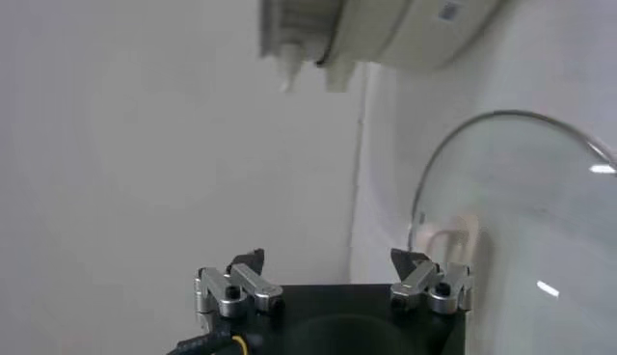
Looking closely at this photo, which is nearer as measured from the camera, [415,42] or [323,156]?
[415,42]

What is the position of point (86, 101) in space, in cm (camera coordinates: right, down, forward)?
(-43.7, -15.2, 60.8)

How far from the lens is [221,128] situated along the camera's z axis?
0.65 metres

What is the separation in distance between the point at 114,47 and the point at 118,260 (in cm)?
43.5

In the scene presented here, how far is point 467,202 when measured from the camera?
32.0cm

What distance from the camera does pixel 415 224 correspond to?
423 millimetres

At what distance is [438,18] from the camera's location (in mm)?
285

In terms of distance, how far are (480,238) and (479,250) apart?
0.01 metres

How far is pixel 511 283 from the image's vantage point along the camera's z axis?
259 millimetres

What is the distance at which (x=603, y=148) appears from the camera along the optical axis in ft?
0.65

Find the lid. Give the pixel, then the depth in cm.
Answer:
(540,241), 23.5 cm

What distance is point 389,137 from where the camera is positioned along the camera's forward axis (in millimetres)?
534

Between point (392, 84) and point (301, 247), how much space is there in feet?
1.32

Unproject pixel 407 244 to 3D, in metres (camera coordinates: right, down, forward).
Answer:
(0.136, 0.091, 0.448)

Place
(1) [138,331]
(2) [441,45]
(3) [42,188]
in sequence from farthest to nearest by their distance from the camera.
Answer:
(1) [138,331] > (3) [42,188] > (2) [441,45]

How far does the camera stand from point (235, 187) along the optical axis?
2.231 feet

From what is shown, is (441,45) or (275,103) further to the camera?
(275,103)

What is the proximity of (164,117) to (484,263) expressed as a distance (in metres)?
0.60
